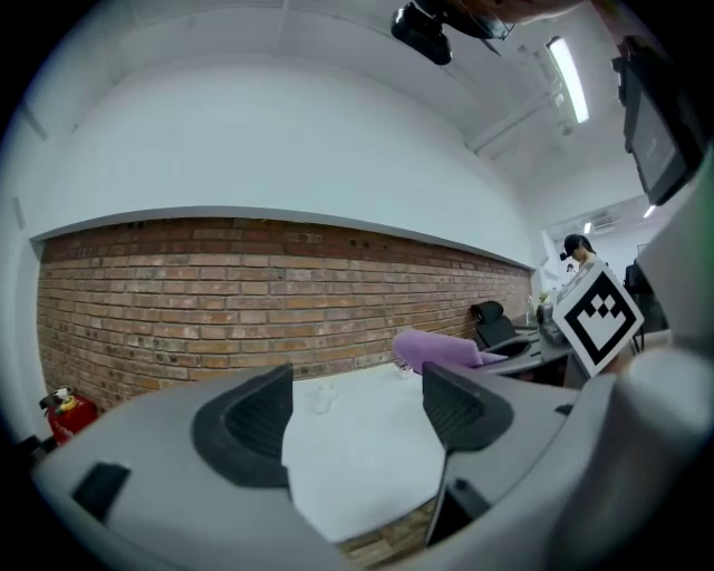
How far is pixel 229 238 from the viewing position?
60.6 cm

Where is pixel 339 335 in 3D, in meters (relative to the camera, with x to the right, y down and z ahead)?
(-0.084, 0.235, 0.742)

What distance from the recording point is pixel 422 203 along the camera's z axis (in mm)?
895

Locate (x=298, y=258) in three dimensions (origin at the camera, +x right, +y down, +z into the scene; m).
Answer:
(-0.265, -0.114, 0.719)

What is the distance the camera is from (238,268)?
0.610m

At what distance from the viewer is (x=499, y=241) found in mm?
1314

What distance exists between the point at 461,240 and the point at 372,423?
3.704 ft

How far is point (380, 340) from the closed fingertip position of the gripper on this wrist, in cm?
75.7

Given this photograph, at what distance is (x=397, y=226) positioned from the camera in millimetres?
786

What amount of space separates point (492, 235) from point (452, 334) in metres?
0.993

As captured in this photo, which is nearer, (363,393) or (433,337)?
(433,337)

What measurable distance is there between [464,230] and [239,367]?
151.2 cm

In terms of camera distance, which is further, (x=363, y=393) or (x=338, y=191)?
(x=338, y=191)

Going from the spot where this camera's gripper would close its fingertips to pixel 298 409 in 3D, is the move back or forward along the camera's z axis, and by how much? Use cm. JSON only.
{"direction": "forward", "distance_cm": 31.7}

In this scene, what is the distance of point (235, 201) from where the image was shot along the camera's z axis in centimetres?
50.6

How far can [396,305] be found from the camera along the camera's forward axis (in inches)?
34.98

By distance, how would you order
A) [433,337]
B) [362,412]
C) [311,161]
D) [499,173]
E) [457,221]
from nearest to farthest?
[433,337] < [362,412] < [311,161] < [457,221] < [499,173]

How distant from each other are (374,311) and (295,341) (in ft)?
1.306

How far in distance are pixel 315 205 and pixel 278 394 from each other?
684mm

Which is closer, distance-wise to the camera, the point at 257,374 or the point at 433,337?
the point at 257,374

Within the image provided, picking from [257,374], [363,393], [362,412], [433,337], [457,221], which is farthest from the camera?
[457,221]

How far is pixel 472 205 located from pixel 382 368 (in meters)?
1.426

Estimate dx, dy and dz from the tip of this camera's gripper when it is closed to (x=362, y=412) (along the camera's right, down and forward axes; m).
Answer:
(0.003, 0.323, 0.311)

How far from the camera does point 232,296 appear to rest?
1.931ft

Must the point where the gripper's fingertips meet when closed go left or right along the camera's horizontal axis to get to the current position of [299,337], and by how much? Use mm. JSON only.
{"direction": "left", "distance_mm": 256}

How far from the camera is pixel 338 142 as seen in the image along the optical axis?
2.374 ft

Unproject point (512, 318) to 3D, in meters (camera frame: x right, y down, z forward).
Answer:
(1.823, 0.412, 1.551)
